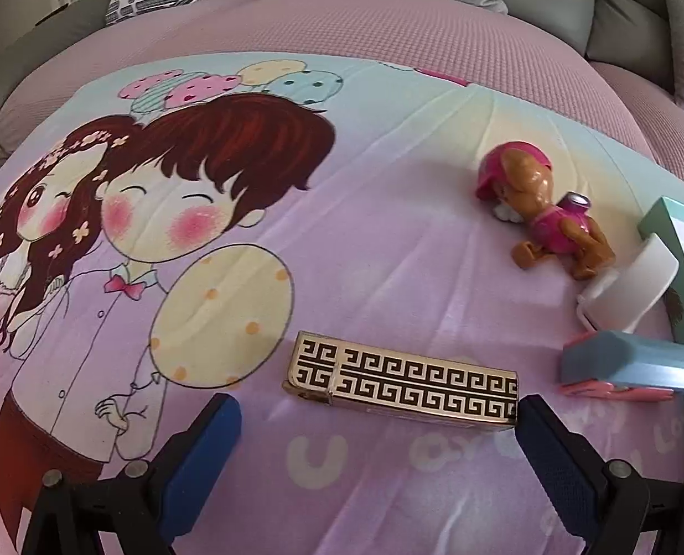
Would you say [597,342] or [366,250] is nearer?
[597,342]

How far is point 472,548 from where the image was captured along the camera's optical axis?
0.268 ft

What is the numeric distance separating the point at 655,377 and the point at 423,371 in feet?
0.291

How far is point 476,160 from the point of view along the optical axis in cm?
17.9

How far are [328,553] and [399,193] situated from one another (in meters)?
0.155

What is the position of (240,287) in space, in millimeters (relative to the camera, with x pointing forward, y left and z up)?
(138, 42, -4)

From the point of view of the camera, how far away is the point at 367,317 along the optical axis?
129 mm

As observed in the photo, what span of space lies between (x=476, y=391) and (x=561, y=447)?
3.7 centimetres

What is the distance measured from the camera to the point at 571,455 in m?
0.064

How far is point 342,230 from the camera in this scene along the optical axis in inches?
5.87

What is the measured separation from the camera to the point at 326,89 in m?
0.219

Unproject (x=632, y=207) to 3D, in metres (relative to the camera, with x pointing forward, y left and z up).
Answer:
(0.168, -0.197, 0.054)

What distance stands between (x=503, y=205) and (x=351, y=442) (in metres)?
0.126

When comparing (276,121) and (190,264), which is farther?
(276,121)

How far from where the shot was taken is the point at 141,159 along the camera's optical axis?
0.586ft

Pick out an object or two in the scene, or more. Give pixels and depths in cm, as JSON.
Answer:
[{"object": "printed sheet", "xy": [377, 265], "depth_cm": 14.0}, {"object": "gold-patterned lighter", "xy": [405, 380], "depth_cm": 10.5}]

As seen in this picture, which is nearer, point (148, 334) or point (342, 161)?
point (148, 334)

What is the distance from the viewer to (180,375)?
0.118m
